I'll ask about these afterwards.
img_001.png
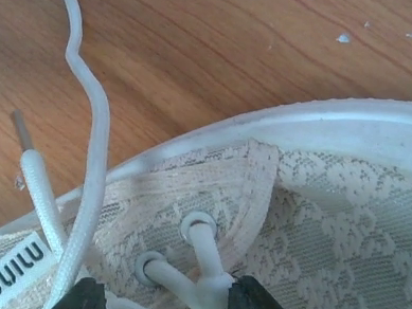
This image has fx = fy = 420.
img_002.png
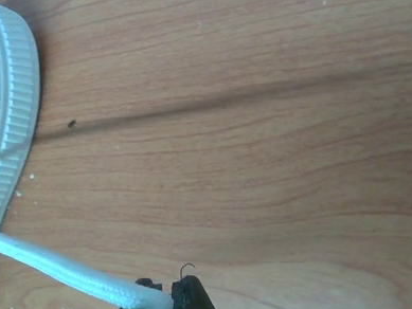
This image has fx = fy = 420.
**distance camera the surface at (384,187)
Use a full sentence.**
In this image, the depth of the surface at (384,187) is roughly 16 centimeters.

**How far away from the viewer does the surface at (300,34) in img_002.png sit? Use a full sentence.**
The picture puts the surface at (300,34) in img_002.png at a depth of 18 centimeters.

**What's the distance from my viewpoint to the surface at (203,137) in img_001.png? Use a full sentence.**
The camera depth at the surface at (203,137) in img_001.png is 12 centimeters.

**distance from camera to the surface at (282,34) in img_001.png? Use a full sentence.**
The picture puts the surface at (282,34) in img_001.png at a depth of 16 centimeters.

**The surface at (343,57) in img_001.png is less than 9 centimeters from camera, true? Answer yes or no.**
No

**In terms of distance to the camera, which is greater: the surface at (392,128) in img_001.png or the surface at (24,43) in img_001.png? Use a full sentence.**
Between the surface at (24,43) in img_001.png and the surface at (392,128) in img_001.png, the one that lies farther from the camera is the surface at (24,43) in img_001.png.

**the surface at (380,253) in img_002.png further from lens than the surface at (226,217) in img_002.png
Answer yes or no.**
No

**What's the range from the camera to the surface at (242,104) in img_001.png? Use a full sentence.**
The surface at (242,104) in img_001.png sits 16 centimeters from the camera.

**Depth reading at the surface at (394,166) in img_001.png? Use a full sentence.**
The camera sees the surface at (394,166) in img_001.png at a depth of 10 centimeters.

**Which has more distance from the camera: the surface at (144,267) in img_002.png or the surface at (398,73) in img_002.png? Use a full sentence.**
Comparing how far the surface at (398,73) in img_002.png and the surface at (144,267) in img_002.png are from the camera, the farther is the surface at (144,267) in img_002.png.

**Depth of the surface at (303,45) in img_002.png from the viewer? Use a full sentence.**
The range from the camera to the surface at (303,45) in img_002.png is 18 centimeters.

